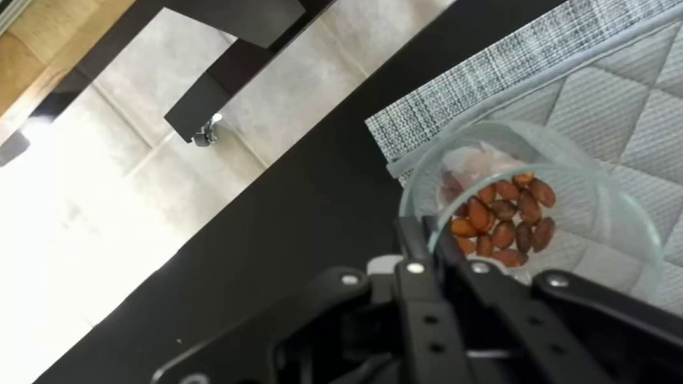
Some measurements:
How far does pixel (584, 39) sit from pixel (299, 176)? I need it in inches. The direct distance between pixel (299, 176) and pixel (584, 39) works out to 8.2 inches.
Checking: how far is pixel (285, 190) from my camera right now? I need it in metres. Pixel (285, 190) is at a depth of 0.340 metres.
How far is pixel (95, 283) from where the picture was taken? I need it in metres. The distance from the camera to pixel (95, 283) is 1.236 metres.
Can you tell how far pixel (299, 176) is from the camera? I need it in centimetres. The estimated depth of pixel (299, 176) from the camera is 33.7 centimetres.
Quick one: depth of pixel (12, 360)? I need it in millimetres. Seen from the camera, pixel (12, 360) lies at a depth of 1340 millimetres.
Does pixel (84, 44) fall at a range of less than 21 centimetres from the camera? no
